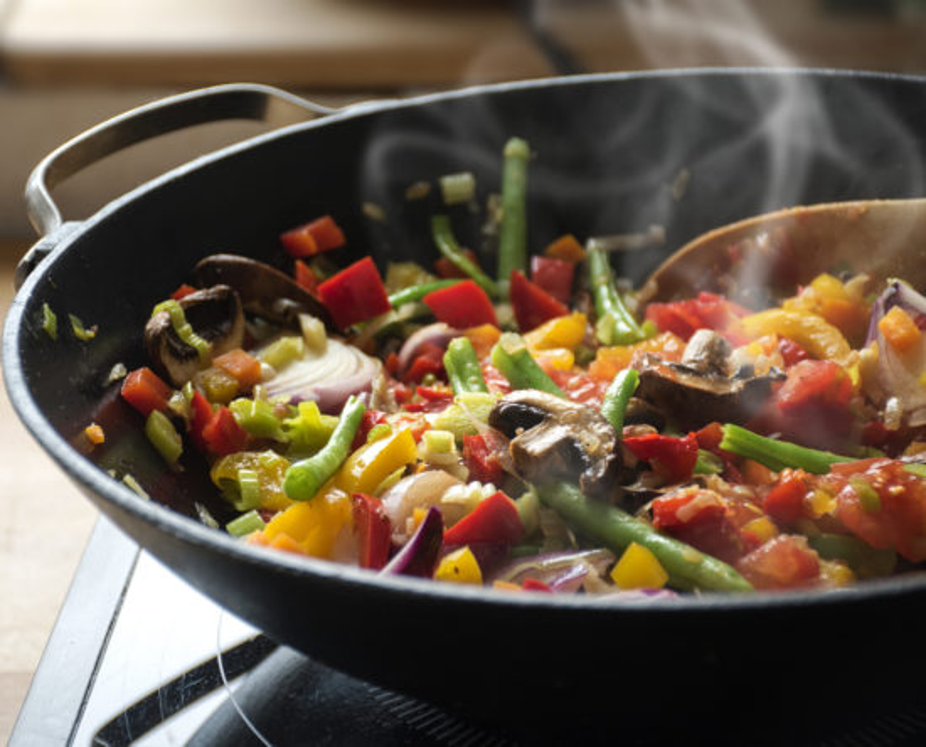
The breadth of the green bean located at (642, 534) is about 11 mm.
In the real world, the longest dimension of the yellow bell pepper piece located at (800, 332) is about 36 mm.
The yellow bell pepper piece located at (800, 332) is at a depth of 532 mm.
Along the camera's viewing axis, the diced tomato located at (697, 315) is 558 mm out.
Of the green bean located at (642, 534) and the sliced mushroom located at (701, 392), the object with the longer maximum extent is the green bean.
